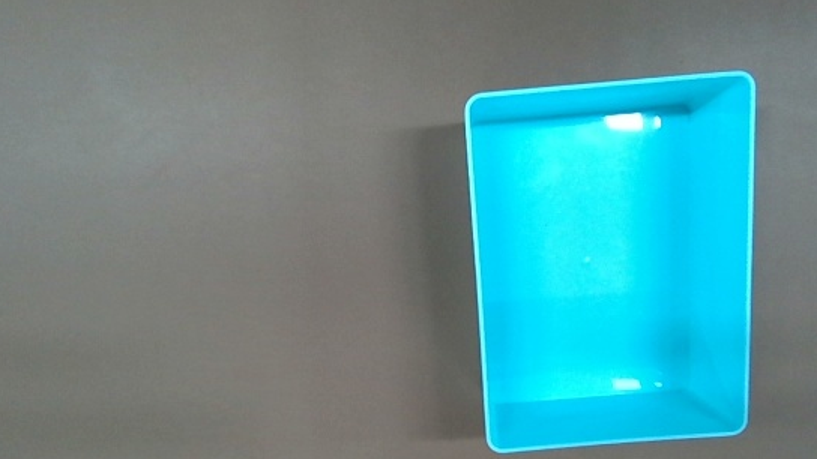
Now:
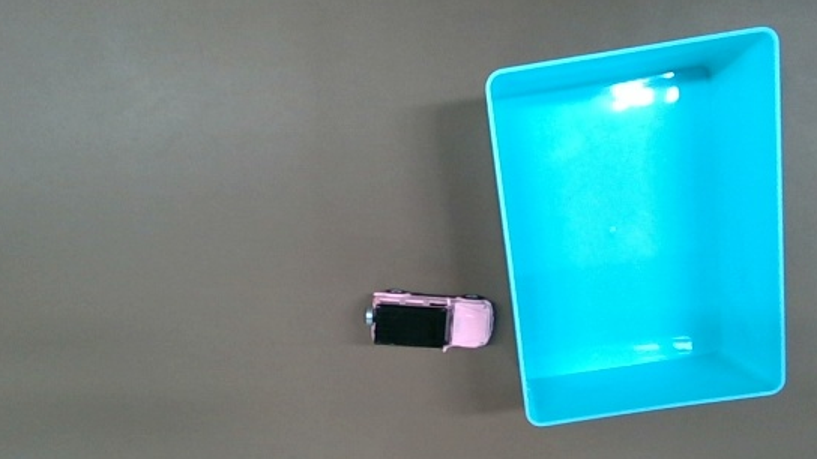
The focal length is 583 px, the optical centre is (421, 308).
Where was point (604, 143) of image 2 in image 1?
[588, 172]
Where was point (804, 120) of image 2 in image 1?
[786, 149]
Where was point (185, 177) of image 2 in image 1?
[171, 208]
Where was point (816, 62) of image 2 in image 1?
[796, 92]
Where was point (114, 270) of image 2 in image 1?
[100, 301]
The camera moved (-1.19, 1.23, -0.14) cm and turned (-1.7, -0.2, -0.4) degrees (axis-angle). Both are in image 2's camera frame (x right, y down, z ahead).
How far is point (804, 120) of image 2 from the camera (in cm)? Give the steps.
Same point in image 1: (786, 149)
Lens distortion: small
Corrected for the turn = (786, 149) rotated by (1.7, 0.2, 0.4) degrees = (793, 132)
Shift in y = 132 - 120 = 12 px
Pixels from centre = 132 - 308 = -176 px
Depth = (focal length * move down - pixels from centre * move ahead) / shift = (583 * 1.23 - (-176) * (-0.14)) / 12 = (717.09 - 24.64) / 12 = 692.45 / 12 = 57.7 cm
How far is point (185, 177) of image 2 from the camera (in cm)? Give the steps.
Same point in image 1: (171, 208)
Lens distortion: small
Corrected for the turn = (171, 208) rotated by (1.7, 0.2, 0.4) degrees = (173, 189)
Shift in x = 173 - 185 = -12 px
Pixels from centre = 173 - 421 = -248 px
Depth = (focal length * move right - pixels from centre * move ahead) / shift = (583 * (-1.19) - (-248) * (-0.14)) / (-12) = (-693.77 - 34.72) / (-12) = -728.49 / (-12) = 60.7 cm
